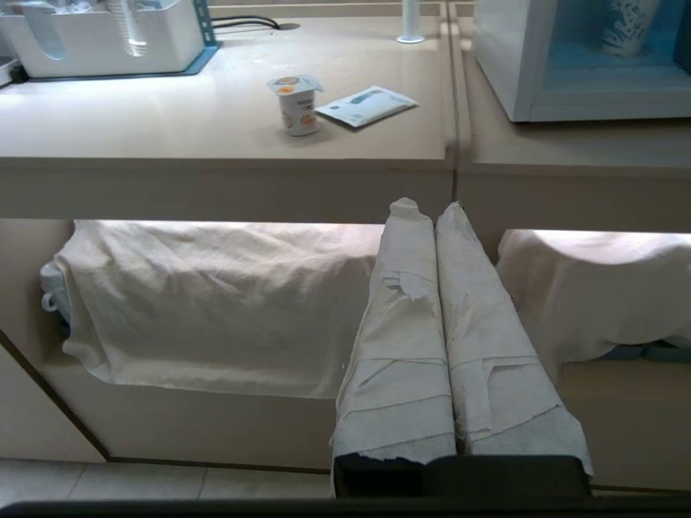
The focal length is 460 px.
The point at (233, 181) appears at a camera distance of 61.6 centimeters.
The point at (31, 134) appears at a camera distance of 69.3 centimeters.
The point at (610, 346) appears at a camera distance of 84.4 centimeters.
